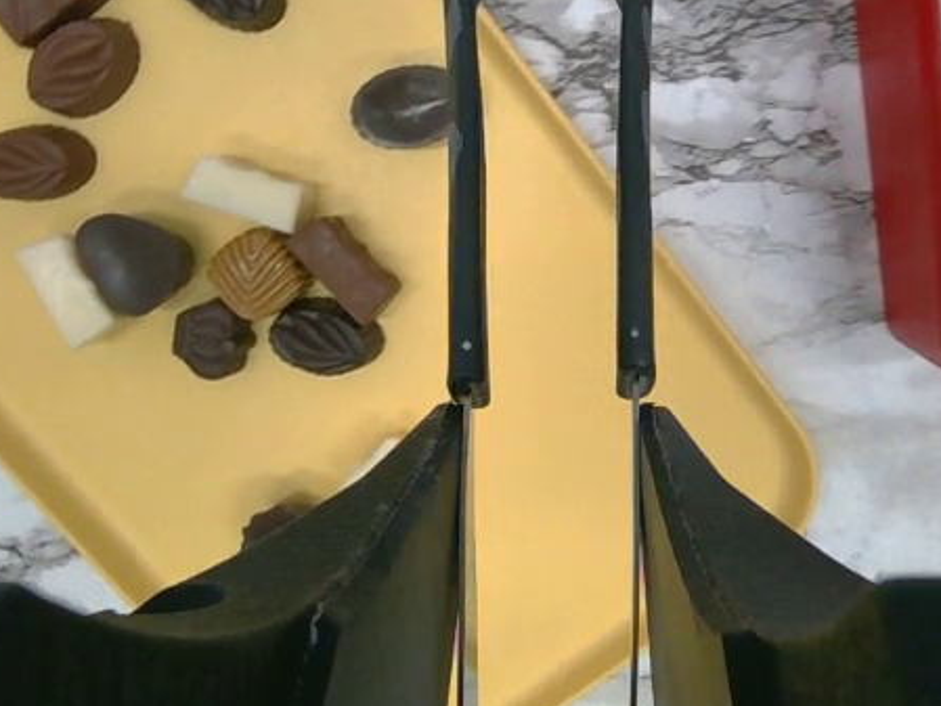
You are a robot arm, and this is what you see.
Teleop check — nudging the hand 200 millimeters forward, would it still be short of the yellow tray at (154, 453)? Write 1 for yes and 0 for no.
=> 0
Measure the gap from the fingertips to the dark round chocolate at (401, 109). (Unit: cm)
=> 15.6 centimeters
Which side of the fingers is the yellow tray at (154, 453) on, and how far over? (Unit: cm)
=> 14.6 centimeters left
